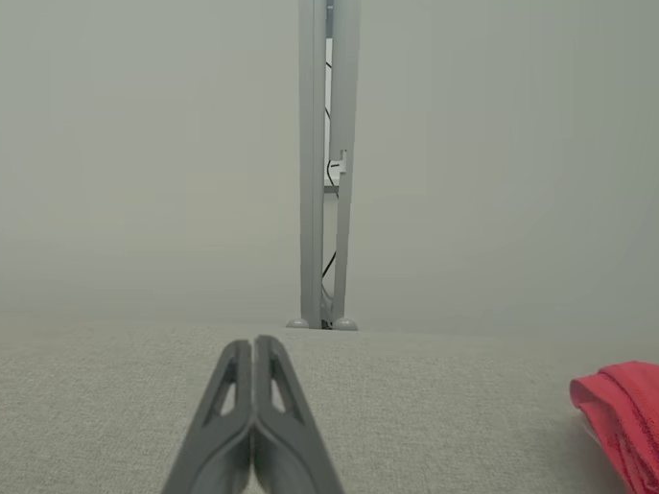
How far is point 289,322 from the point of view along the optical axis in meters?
0.741

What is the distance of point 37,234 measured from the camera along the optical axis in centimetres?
69.9

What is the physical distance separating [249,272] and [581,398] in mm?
521

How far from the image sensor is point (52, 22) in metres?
0.623

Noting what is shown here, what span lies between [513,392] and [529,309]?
412 millimetres

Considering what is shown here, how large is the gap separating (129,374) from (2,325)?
21.1 centimetres

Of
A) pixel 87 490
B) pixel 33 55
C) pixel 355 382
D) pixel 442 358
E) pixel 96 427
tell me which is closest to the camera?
pixel 87 490

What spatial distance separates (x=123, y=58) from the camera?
0.642 m

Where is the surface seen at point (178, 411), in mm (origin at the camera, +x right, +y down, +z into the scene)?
(-103, 114, 305)

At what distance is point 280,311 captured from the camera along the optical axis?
0.749 m

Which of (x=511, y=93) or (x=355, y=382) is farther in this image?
(x=511, y=93)

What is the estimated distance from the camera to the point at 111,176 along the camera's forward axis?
26.86 inches

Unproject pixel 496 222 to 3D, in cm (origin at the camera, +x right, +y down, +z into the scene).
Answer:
(22.4, -3.1, 70.4)

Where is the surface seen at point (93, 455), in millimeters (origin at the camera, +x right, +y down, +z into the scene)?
(-143, 127, 257)

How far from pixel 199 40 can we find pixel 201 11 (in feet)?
0.114

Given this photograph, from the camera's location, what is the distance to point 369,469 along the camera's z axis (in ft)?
0.865

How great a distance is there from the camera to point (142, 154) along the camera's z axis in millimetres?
676

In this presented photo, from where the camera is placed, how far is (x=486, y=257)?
719 mm

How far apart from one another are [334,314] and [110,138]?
0.428 meters

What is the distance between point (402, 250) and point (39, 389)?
0.526 meters

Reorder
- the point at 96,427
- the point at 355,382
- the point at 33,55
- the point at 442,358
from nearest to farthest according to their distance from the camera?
the point at 96,427, the point at 355,382, the point at 442,358, the point at 33,55

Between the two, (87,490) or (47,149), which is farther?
(47,149)

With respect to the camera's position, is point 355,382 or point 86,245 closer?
point 355,382
